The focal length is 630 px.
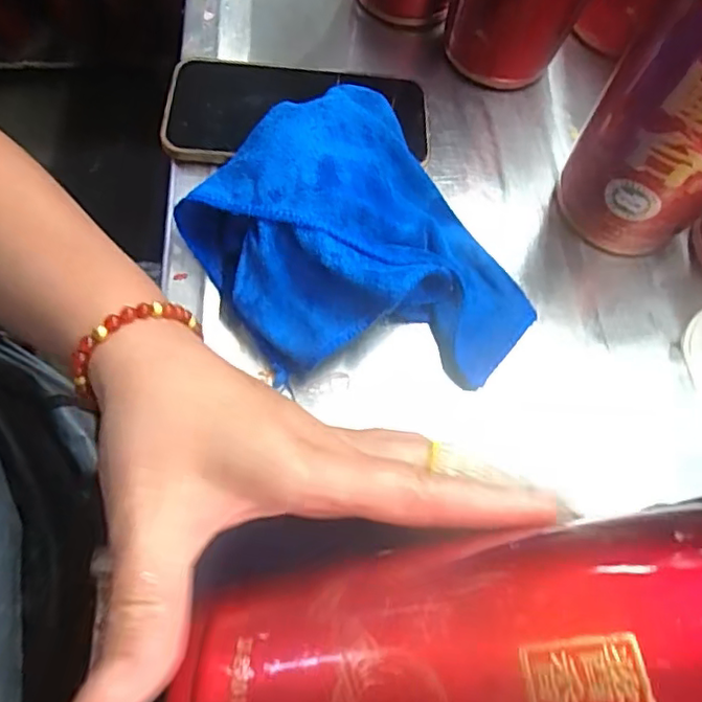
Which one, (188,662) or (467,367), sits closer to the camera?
(188,662)

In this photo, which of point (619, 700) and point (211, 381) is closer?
point (619, 700)

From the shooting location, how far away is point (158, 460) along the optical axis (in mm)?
209

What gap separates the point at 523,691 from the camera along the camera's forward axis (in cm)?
17.1

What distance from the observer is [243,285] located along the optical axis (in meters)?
0.313

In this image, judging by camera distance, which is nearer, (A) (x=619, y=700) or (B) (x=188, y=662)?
(A) (x=619, y=700)

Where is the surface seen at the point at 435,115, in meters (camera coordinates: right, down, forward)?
(0.056, -0.157, 0.392)

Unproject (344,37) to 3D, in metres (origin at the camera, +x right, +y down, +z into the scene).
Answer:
(-0.004, -0.224, 0.412)

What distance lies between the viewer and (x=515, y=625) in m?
0.178

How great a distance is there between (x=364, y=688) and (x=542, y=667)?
0.150 ft

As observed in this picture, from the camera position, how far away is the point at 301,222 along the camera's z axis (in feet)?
0.976

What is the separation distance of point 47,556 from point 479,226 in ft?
0.984

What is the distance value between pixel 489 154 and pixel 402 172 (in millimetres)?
81

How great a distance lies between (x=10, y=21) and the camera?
975mm

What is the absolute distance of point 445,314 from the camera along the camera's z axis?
1.083 feet

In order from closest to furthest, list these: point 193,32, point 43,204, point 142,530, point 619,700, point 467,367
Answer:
1. point 619,700
2. point 142,530
3. point 43,204
4. point 467,367
5. point 193,32

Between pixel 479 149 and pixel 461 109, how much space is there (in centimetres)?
3.4

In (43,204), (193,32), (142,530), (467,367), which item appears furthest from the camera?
(193,32)

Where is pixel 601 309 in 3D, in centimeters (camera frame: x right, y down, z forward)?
(14.2, -2.7, 35.5)

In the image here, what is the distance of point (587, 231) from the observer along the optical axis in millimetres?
355

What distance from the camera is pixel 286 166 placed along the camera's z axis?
30.2 cm

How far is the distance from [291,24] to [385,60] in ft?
0.244
